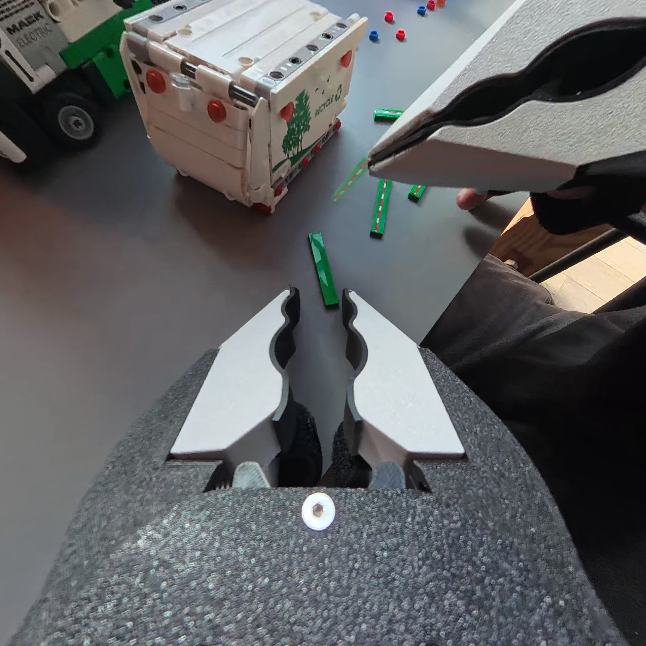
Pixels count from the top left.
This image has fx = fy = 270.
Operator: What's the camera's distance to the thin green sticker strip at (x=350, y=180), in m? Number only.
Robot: 0.184
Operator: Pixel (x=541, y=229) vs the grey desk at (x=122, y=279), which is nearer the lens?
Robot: grey desk at (x=122, y=279)
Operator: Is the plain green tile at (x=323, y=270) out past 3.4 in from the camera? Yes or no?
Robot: Yes.
